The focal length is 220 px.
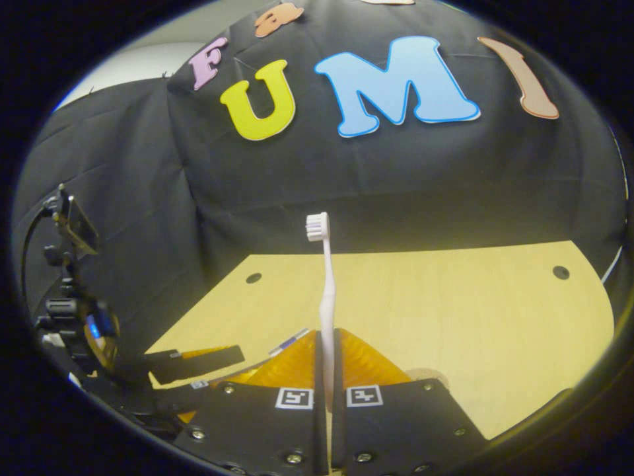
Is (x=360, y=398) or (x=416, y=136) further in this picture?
(x=416, y=136)

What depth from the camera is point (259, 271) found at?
68.2cm

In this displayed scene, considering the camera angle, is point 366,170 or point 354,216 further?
point 354,216

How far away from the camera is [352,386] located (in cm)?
7.1

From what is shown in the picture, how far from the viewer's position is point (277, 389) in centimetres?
6.4

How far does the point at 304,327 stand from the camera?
0.384 metres

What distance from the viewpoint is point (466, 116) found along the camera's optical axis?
0.989 feet

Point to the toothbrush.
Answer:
(326, 291)

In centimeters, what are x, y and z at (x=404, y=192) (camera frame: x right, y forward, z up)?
(21.9, 49.3, 13.3)

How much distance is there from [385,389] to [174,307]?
1197 mm

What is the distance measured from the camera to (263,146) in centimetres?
64.6

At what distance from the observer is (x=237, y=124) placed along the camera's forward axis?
63.3 cm

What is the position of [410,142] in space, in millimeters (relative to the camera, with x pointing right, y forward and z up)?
(216, 420, 258)

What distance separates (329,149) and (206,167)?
1.829ft

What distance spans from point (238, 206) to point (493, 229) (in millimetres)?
874

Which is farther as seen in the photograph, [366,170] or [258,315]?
[366,170]

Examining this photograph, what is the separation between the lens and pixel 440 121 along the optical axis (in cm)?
34.8

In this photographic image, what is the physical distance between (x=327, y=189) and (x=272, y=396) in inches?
23.85
